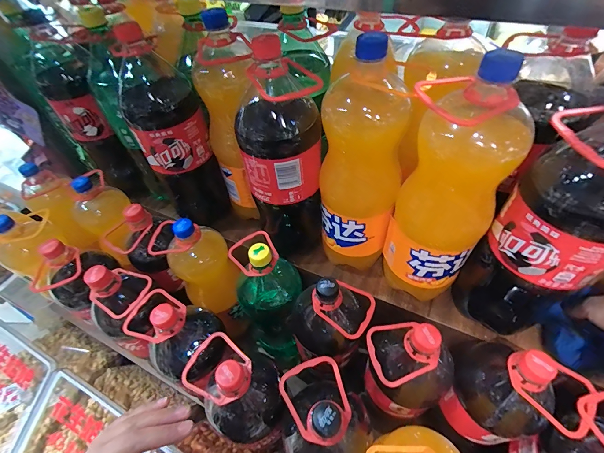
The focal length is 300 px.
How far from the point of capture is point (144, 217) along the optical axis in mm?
494

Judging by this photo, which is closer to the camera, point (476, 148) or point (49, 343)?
point (476, 148)

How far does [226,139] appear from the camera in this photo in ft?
1.517

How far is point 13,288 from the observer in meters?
1.096

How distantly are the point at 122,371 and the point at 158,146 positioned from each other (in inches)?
21.94

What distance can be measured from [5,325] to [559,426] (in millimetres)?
1044

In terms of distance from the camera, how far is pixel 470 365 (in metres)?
0.390

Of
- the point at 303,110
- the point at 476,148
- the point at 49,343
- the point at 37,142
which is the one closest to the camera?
the point at 476,148

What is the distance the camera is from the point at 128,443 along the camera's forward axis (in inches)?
10.60

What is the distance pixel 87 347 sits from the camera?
75.9 centimetres

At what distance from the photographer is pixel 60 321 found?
2.631 feet

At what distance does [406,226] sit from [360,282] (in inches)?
6.00

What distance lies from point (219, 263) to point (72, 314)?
1.898 feet

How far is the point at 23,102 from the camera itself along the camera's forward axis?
58.1cm

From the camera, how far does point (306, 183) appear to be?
0.393 metres

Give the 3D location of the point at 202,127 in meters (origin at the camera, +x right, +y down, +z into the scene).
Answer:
(-0.146, -0.145, 0.445)

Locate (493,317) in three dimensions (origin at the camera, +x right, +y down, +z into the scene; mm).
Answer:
(252, 120, 401)

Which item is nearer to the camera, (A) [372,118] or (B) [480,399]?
(A) [372,118]

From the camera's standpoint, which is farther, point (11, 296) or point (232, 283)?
point (11, 296)

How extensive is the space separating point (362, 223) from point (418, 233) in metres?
0.069

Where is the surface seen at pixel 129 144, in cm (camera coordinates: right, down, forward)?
(-29.1, -13.8, 51.3)

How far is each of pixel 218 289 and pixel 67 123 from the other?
388 millimetres

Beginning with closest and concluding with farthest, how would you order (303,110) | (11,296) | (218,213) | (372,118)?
(372,118), (303,110), (218,213), (11,296)
